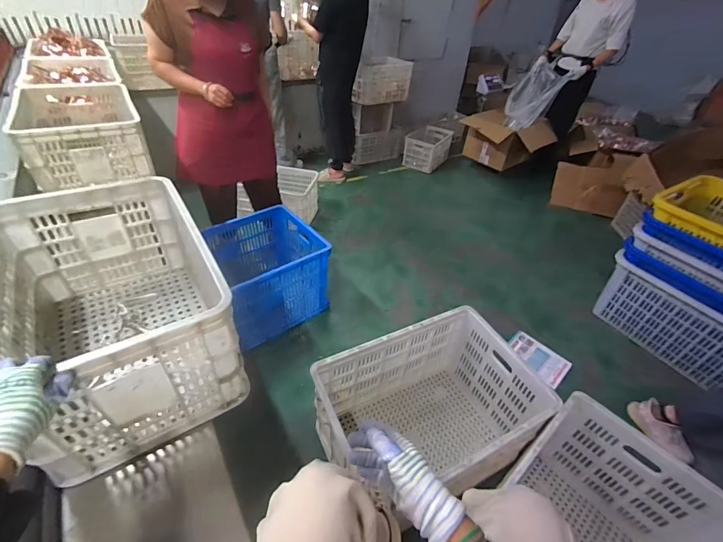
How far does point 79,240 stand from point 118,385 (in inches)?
20.13

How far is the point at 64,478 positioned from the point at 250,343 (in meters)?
1.045

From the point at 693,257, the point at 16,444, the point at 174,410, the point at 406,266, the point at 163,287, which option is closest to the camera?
the point at 16,444

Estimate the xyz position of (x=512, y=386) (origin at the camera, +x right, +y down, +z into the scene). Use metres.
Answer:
(0.570, 0.437, 1.303)

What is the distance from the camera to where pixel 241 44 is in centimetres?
147.3

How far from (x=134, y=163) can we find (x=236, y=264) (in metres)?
0.816

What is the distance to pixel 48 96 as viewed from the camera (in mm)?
1445

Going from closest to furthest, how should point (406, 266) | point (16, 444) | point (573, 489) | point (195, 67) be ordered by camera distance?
point (16, 444) → point (573, 489) → point (195, 67) → point (406, 266)

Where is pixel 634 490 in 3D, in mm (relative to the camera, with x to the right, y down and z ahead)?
(881, 710, 1110)

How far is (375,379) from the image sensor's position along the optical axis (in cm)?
141.9

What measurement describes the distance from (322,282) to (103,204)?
1062mm

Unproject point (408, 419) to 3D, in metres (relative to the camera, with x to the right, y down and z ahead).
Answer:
(0.211, 0.661, 1.539)

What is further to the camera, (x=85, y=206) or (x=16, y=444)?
(x=85, y=206)

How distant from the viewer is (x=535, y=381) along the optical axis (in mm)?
1180

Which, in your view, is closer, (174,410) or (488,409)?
(174,410)

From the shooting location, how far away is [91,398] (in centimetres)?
52.7

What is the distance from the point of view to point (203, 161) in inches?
69.12

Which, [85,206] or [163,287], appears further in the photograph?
[163,287]

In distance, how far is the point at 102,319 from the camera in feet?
2.858

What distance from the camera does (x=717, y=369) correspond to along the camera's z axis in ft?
5.154

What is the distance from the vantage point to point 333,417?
1053mm

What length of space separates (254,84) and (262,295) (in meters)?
0.987

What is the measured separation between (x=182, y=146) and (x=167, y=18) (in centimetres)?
51.2
